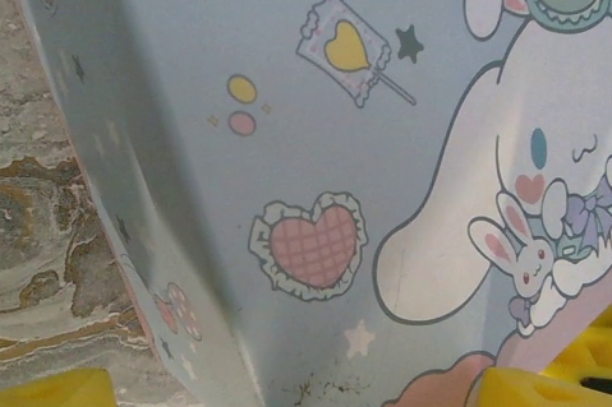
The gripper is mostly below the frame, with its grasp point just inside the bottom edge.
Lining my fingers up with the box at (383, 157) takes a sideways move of 0.5 inches right.
